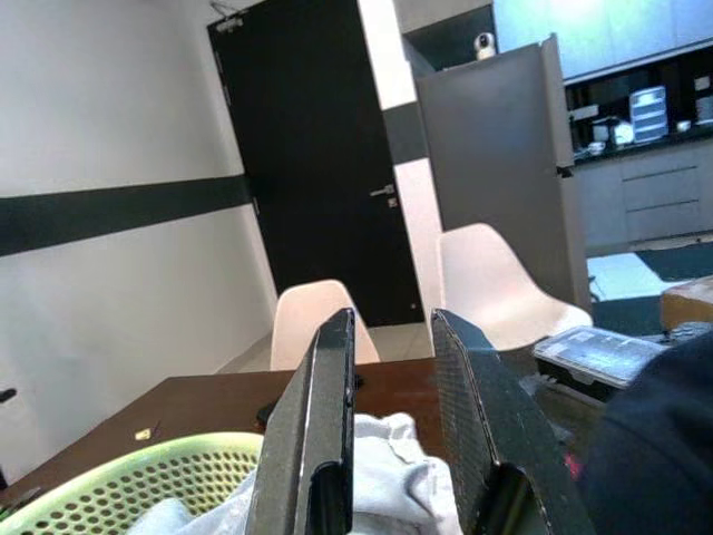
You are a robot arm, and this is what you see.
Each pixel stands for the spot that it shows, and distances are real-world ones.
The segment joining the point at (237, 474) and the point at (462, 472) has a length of 371 millimetres.
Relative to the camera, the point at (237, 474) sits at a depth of 395 millimetres.
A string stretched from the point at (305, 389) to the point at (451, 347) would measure 32 millimetres.
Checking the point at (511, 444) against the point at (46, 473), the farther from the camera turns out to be the point at (46, 473).
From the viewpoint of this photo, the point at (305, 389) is 81 millimetres away.
